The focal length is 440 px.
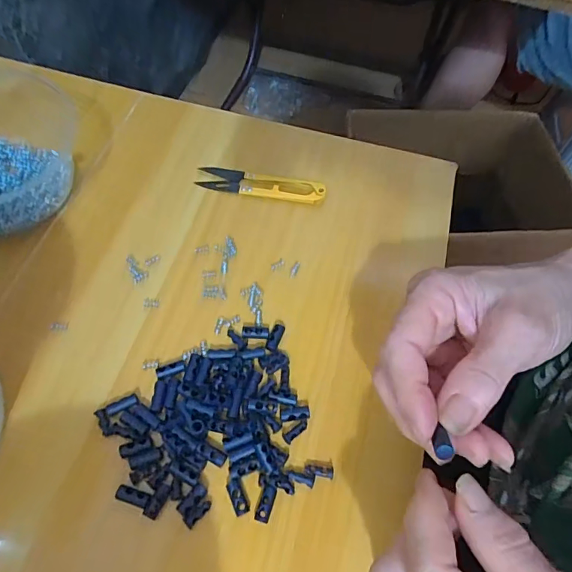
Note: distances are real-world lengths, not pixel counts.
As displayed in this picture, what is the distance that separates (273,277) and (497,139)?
700 millimetres

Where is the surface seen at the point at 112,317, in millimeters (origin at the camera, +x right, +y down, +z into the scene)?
(-121, 22, 306)

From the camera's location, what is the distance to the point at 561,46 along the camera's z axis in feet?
2.52

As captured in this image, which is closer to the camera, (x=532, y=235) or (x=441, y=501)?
(x=441, y=501)

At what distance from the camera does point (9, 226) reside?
0.32 meters

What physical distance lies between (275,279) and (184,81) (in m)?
1.03

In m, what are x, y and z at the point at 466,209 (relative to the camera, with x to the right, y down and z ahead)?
(0.399, -0.170, 0.974)

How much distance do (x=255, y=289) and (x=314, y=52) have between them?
1189 mm

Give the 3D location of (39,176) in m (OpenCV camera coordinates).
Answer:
(-0.196, -0.087, 0.351)

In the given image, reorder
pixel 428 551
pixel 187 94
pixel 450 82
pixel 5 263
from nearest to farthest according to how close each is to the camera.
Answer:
pixel 428 551 < pixel 5 263 < pixel 450 82 < pixel 187 94

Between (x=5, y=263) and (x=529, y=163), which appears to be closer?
(x=5, y=263)

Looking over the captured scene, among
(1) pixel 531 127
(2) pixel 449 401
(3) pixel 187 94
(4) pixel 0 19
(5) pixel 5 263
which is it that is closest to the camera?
(2) pixel 449 401

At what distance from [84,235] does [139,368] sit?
12.0cm

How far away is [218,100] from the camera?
126.9 cm

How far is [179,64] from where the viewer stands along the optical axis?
110.8cm

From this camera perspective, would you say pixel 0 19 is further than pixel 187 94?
No

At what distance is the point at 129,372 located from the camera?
0.28 metres

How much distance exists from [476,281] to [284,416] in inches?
5.34

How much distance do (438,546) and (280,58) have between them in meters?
1.37

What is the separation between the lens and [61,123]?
1.295 ft

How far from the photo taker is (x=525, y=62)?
0.81 metres

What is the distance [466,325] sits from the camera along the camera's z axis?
0.22 meters

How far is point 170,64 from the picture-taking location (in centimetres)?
110.1
